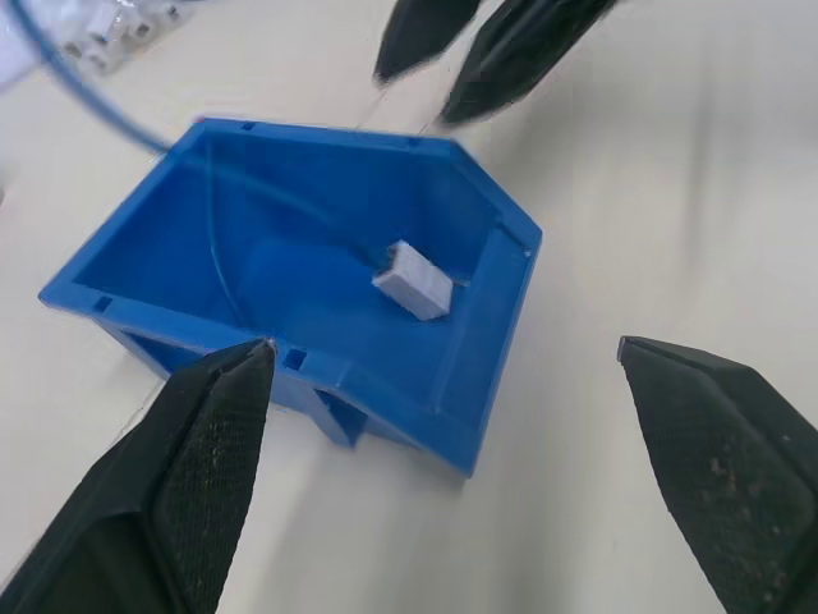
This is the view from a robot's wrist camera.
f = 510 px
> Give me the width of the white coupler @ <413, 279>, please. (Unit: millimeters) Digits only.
25
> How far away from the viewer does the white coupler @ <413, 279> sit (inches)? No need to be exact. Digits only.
9
